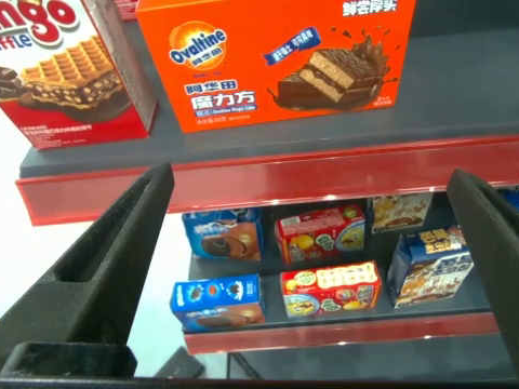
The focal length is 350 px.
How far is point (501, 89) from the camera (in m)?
0.245
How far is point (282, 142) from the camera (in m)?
0.224
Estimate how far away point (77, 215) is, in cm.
23.5
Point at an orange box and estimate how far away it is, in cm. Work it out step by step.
Position in the image: (264, 61)
Opposite edges: (156, 66), (401, 66)
Size in pixels = 401 - 156 = 245 px
Real size: about 14.7 cm
Distance from the camera = focal length * real size / size in pixels = 350 * 14.7 / 245 = 21.0 cm
